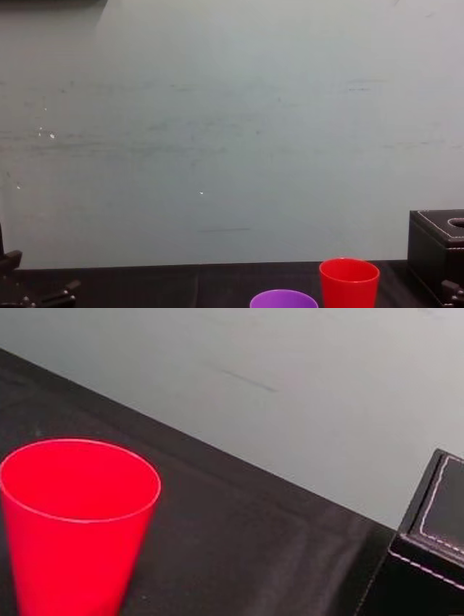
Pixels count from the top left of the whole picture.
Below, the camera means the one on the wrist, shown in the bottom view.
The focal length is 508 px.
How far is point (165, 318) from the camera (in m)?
0.726
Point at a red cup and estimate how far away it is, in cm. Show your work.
Location: (77, 540)
Endpoints: (8, 550), (146, 528)
Apparent span = sqrt((146 - 8)**2 + (550 - 528)**2) = 140 px
Real span ~ 5.8 cm
Depth = focal length * real span / apparent span = 508 * 5.8 / 140 = 21.0 cm
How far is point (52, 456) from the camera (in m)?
0.233
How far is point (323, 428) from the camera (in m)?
0.717
